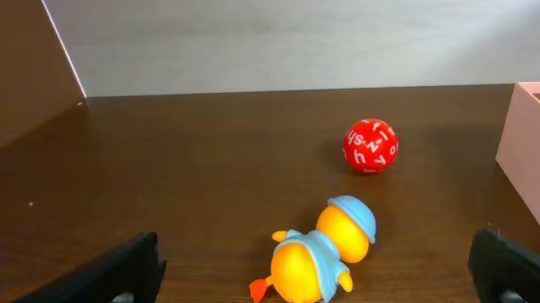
Prompt: Swiping the red ball away from the gripper: left or right, from the camera's view?
(A) right
(B) left
Response: A

Prompt: Turn the image a quarter turn anticlockwise: which of the red ball or the duck is then nearer the right-hand edge?
(A) the duck
(B) the red ball
Response: A

Prompt: For the red ball to be deleted by the crop, which half of the frame should be trimmed off, left or right?
(A) right
(B) left
Response: A

Prompt: Would an on-camera flash light the red ball less strongly than the duck?
(A) no
(B) yes
Response: B

Prompt: If the items were numbered upward starting from the bottom of the picture, which of the blue hat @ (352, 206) or the red ball gets the larger number?
(A) the blue hat
(B) the red ball
Response: B

